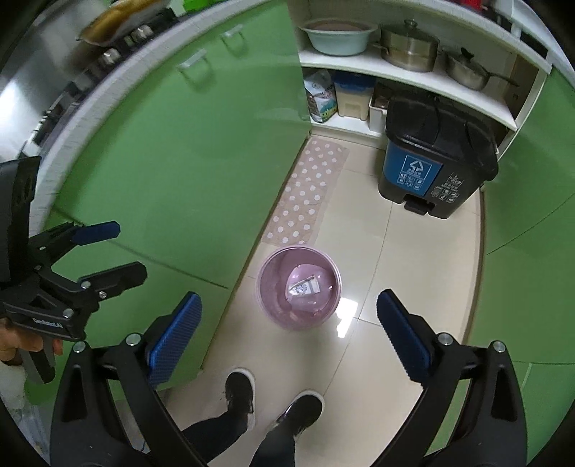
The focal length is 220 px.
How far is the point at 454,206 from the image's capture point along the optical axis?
26.29 inches

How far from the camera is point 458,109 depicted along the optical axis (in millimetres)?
537

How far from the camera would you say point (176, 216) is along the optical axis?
0.422m

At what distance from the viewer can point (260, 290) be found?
54.6 cm

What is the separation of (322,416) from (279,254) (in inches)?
24.97

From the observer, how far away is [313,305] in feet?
2.189

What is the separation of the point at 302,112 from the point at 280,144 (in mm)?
226

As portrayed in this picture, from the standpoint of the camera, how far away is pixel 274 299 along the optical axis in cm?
62.6

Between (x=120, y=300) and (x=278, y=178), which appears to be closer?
(x=120, y=300)

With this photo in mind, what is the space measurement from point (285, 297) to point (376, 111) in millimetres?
822

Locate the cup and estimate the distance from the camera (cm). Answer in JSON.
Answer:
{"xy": [306, 287], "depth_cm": 69.0}

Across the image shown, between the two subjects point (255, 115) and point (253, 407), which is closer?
point (255, 115)

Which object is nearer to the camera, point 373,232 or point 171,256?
point 171,256

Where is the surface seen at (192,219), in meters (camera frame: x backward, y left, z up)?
(-0.475, 0.222, 0.030)

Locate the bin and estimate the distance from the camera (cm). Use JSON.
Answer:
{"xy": [279, 316], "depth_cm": 55.5}

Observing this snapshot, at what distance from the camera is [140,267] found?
0.424 feet

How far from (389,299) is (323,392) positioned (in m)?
0.764

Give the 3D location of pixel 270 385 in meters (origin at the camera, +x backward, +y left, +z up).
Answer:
(-0.674, 0.068, -0.568)

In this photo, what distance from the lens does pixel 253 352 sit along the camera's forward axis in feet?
2.412
